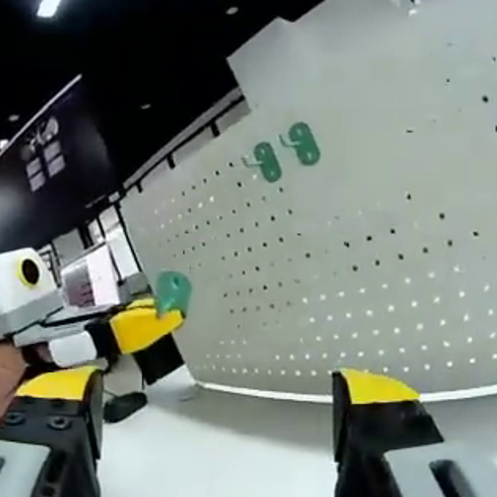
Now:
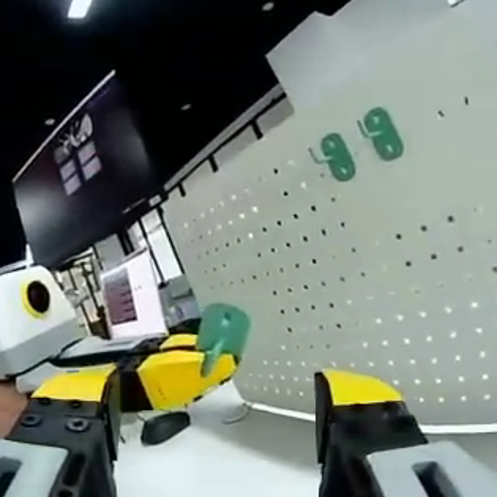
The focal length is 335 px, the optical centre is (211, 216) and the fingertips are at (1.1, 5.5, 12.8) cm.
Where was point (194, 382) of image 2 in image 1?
[152, 327]
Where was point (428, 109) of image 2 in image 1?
[347, 119]
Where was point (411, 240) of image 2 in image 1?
[347, 225]
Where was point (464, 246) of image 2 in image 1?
[396, 229]
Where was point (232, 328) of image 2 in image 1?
[179, 291]
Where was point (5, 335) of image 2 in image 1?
[4, 301]
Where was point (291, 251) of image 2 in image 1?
[239, 238]
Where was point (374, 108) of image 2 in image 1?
[298, 122]
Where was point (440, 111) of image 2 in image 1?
[357, 119]
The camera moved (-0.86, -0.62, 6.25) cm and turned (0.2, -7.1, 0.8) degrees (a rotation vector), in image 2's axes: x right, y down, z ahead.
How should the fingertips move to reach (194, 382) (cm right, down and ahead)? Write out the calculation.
Same point in image 1: (152, 327)
Lens distortion: too large to triangulate
Depth ≈ 15.5 cm
Right of the camera ≈ -0.9 cm
Down from the camera ≈ 8.4 cm
From the fingertips = (right, down, depth) − fingertips = (-0.9, 8.4, 15.5) − (1.1, 5.5, 12.8) = (-2.0, 2.9, 2.7) cm
Between the fingers? no
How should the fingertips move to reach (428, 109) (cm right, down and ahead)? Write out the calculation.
Same point in image 1: (347, 119)
Lens distortion: too large to triangulate
Depth ≈ 20.8 cm
Right of the camera ≈ 16.6 cm
Down from the camera ≈ -8.2 cm
From the fingertips = (right, down, depth) − fingertips = (16.6, -8.2, 20.8) − (1.1, 5.5, 12.8) = (15.5, -13.7, 8.0) cm
Between the fingers? no
